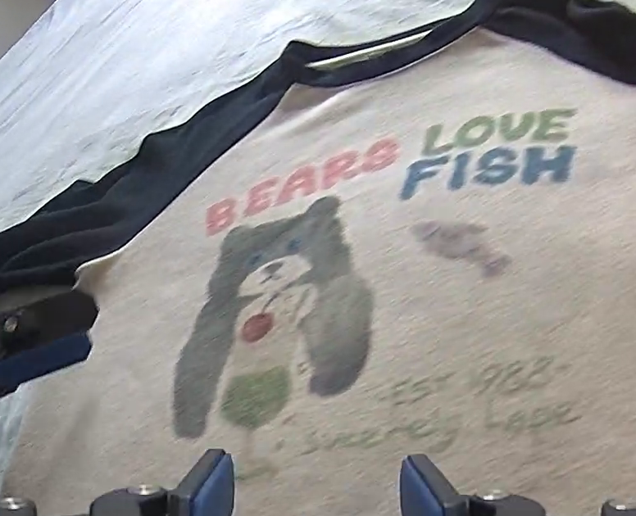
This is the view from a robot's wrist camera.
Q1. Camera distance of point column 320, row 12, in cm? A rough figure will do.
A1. It's 49 centimetres away.

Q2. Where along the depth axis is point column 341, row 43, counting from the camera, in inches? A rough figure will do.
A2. About 17 inches from the camera.

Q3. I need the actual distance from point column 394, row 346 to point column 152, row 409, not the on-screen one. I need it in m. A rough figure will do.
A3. Estimated: 0.12 metres.

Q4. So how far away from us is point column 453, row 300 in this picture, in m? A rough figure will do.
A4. The camera is 0.22 metres from point column 453, row 300.

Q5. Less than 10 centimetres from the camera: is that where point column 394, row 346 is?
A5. no

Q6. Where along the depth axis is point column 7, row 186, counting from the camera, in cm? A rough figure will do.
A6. Maybe 60 centimetres.

